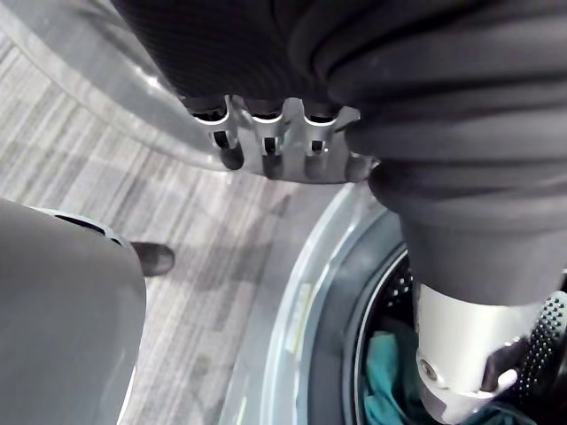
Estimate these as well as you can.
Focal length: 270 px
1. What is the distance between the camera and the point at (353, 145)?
6.9 centimetres
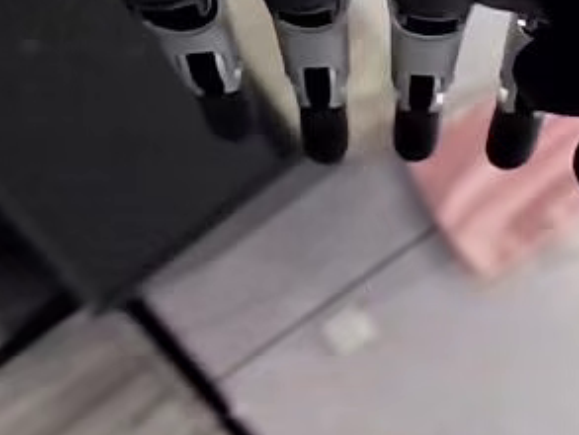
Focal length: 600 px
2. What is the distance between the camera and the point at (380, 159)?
114.9 centimetres
